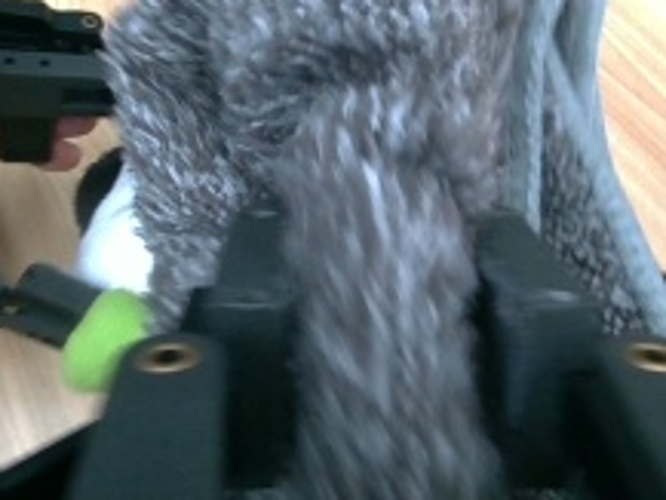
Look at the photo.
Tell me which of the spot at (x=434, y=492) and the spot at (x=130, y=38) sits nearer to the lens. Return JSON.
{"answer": "spot at (x=434, y=492)"}
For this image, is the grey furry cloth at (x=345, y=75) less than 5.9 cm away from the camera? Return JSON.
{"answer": false}
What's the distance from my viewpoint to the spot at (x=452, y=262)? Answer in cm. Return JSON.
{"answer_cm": 8.4}
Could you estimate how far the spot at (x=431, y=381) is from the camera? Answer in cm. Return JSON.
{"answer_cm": 8.0}
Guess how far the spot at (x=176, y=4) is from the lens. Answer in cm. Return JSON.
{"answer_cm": 12.2}
